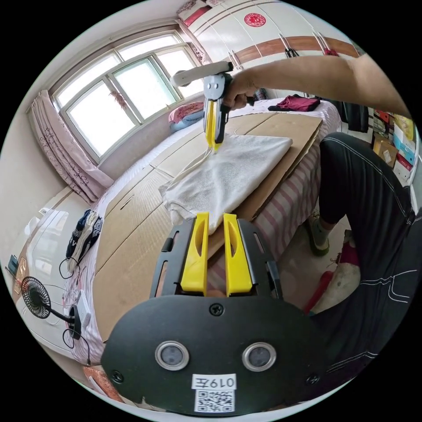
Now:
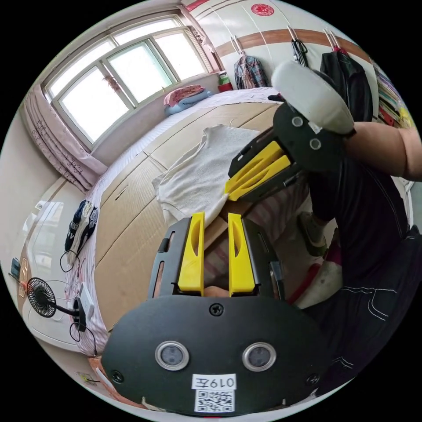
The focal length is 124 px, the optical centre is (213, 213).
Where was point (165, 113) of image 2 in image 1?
[171, 129]
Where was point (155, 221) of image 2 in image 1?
[161, 226]
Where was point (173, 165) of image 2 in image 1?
[181, 171]
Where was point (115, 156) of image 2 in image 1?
[122, 171]
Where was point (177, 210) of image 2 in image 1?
[186, 211]
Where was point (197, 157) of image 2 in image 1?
[204, 162]
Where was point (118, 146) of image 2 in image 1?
[125, 161]
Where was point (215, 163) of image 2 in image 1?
[223, 166]
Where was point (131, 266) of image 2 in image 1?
[133, 273]
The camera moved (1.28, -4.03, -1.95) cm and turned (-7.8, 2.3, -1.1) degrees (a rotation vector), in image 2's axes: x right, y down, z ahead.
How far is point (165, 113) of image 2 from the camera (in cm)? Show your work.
Same point in image 1: (171, 129)
Lens distortion: too large to triangulate
Depth ~ 180.8 cm
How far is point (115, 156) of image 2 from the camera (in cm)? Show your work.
Same point in image 1: (122, 171)
Lens distortion: too large to triangulate
Depth ~ 177.6 cm
